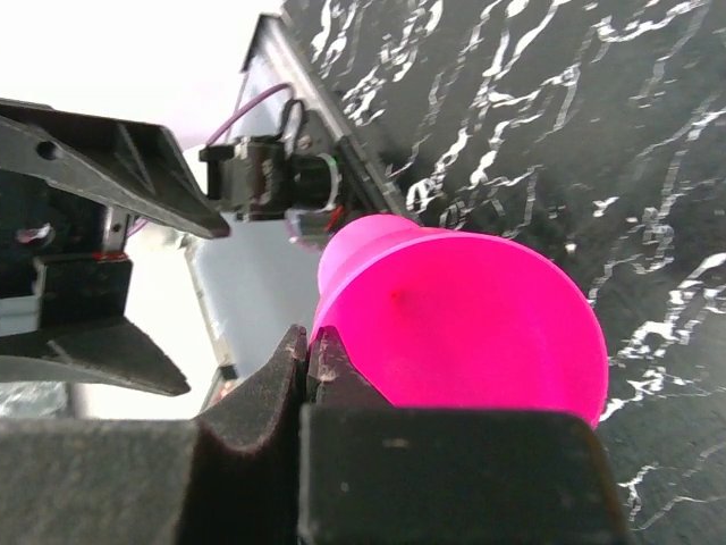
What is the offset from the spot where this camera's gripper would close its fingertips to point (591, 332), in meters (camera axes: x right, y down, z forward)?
(0.090, 0.000, 0.014)

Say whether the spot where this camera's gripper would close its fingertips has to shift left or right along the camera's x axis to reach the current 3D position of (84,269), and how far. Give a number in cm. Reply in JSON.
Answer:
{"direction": "left", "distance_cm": 13.5}

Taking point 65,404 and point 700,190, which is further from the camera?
point 65,404

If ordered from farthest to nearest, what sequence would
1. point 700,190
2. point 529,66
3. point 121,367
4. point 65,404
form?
point 65,404 → point 529,66 → point 700,190 → point 121,367

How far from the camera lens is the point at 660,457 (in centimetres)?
29.9

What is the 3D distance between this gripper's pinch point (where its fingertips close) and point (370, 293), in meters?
0.061

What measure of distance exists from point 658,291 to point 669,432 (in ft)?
0.272

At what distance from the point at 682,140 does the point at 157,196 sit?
27.9cm

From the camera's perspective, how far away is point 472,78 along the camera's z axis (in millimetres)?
397

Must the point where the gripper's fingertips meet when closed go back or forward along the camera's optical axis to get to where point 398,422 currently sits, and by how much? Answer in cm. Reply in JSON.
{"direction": "back", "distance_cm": 11.5}

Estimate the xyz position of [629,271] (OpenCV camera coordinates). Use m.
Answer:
(0.162, 0.000, 0.308)

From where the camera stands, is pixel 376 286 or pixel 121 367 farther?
pixel 121 367

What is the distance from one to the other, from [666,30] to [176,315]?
1107 millimetres

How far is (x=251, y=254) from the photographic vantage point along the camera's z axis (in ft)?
2.568

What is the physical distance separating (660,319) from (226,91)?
0.673 meters

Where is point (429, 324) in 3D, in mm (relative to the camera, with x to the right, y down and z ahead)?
(27, 21, 206)

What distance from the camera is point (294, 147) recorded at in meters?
0.589

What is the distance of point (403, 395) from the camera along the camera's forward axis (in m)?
0.195

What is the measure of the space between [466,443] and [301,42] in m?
0.657

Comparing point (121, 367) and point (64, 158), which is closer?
point (64, 158)

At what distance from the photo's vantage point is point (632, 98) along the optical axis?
0.983ft

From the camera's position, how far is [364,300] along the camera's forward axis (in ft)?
0.671

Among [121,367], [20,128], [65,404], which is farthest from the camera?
[65,404]

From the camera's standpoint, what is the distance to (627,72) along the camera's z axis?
301 millimetres

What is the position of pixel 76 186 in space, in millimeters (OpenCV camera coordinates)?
(-122, -36, 201)

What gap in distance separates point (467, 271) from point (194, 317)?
0.971 metres

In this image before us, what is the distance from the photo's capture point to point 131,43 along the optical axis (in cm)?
63.3
